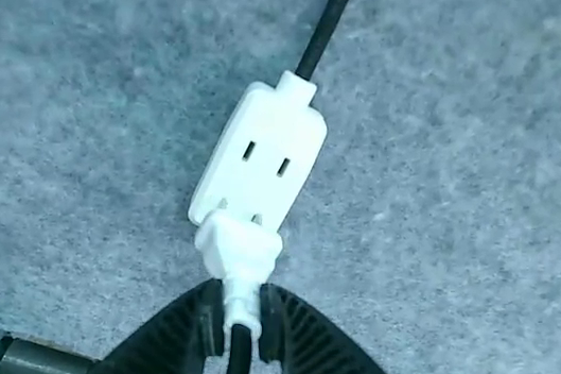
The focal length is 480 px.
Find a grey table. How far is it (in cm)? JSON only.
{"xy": [476, 222], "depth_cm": 18.0}
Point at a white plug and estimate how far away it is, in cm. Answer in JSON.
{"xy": [238, 250], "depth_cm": 13.5}
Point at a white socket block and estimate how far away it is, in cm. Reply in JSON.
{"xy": [261, 164], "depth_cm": 14.8}
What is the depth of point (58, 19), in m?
0.143
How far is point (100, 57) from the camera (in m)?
0.148
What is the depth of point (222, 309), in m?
0.121
